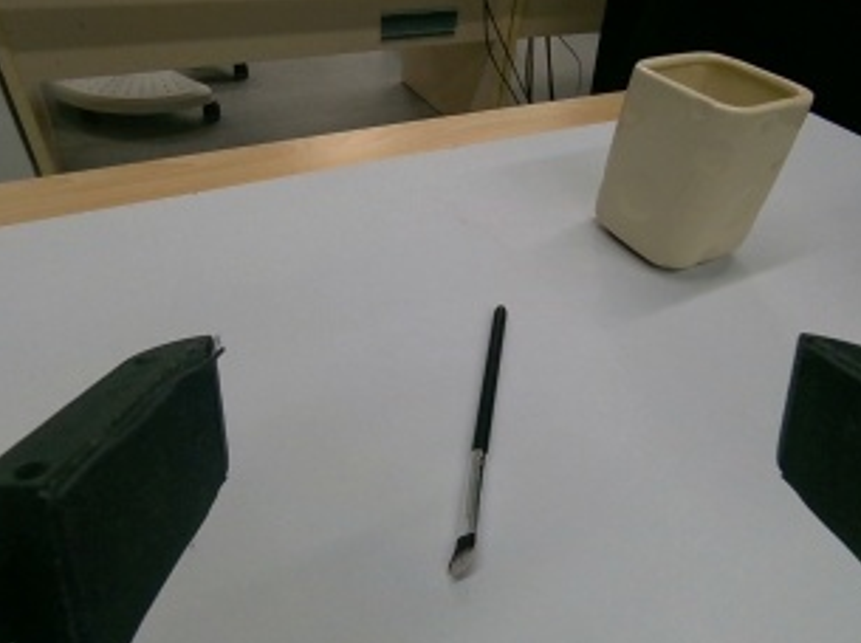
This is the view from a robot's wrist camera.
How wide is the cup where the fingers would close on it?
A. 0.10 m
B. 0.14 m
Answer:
A.
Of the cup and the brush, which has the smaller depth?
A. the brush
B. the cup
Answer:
A.
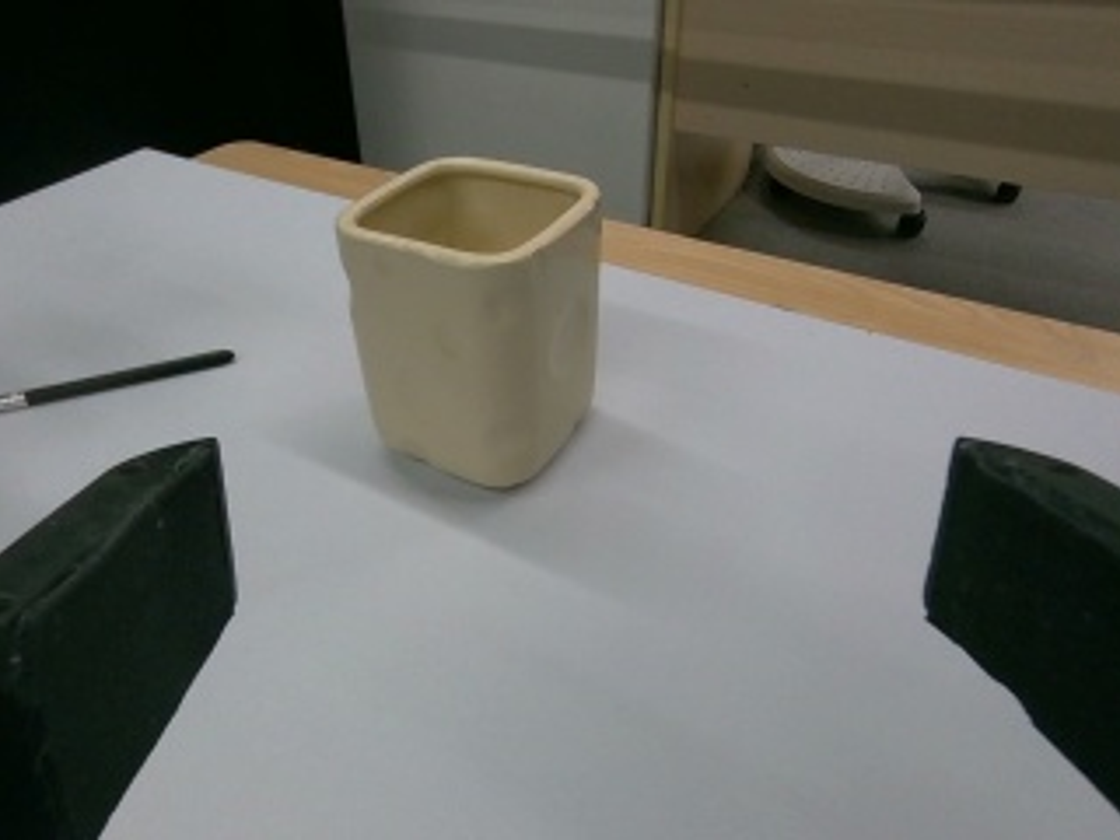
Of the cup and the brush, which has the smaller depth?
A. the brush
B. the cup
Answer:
B.
